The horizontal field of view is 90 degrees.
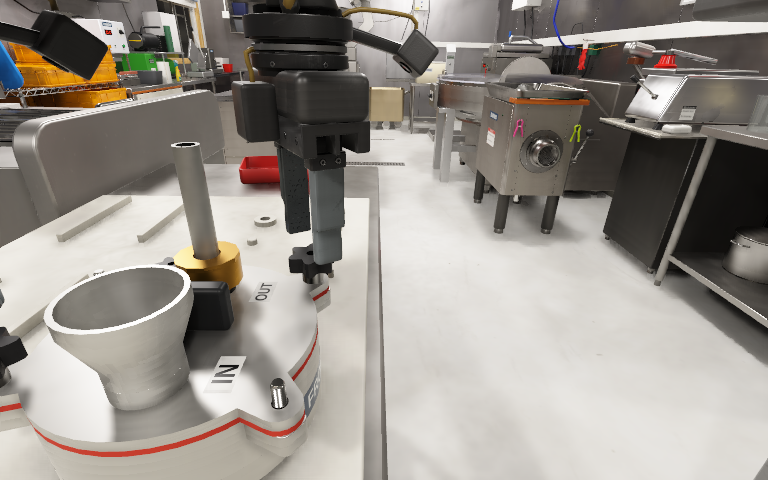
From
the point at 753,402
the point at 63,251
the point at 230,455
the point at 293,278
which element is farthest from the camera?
the point at 753,402

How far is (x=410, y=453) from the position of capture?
1.19 m

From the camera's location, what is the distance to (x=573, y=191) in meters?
3.64

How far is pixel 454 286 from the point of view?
2073 millimetres

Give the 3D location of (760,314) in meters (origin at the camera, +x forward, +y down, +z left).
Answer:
(1.554, 0.301, -1.520)

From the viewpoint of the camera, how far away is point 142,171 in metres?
0.89

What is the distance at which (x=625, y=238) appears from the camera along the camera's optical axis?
95.68 inches

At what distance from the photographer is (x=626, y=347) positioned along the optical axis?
5.436 feet

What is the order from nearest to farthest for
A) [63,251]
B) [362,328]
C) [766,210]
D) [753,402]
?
[362,328], [63,251], [753,402], [766,210]

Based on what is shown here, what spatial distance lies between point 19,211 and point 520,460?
53.99 inches

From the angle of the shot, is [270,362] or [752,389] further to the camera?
[752,389]

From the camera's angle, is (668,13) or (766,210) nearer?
(766,210)

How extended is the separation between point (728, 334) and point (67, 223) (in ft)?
7.88

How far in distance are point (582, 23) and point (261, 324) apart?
191.93 inches

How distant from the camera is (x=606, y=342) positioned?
168.4 centimetres

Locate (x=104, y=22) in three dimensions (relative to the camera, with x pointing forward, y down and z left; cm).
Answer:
(321.3, -181.4, 233.2)

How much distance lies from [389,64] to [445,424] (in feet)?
22.99

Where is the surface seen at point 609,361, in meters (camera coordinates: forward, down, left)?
(1.577, 0.498, -0.923)

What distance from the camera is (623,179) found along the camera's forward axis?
8.055ft

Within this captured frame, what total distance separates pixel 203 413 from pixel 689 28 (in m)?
3.54

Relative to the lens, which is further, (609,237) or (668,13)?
(668,13)

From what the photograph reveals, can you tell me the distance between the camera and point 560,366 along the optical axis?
1.54 meters

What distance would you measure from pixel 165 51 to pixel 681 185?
507.3 cm
